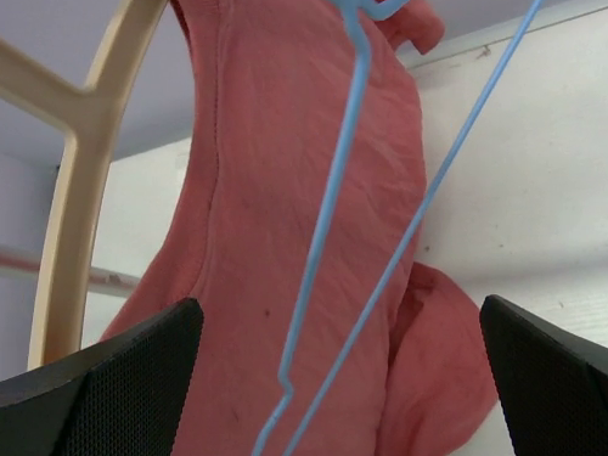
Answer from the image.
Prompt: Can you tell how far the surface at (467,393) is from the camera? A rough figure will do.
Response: 400 millimetres.

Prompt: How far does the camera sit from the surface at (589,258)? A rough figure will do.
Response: 395 millimetres.

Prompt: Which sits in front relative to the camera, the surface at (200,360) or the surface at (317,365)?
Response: The surface at (200,360).

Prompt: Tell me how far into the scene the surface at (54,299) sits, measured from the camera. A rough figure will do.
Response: 163 millimetres.

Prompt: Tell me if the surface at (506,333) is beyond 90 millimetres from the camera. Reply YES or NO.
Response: YES.

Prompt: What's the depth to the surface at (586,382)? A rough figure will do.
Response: 84 millimetres.

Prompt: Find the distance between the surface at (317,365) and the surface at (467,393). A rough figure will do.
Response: 181 millimetres.

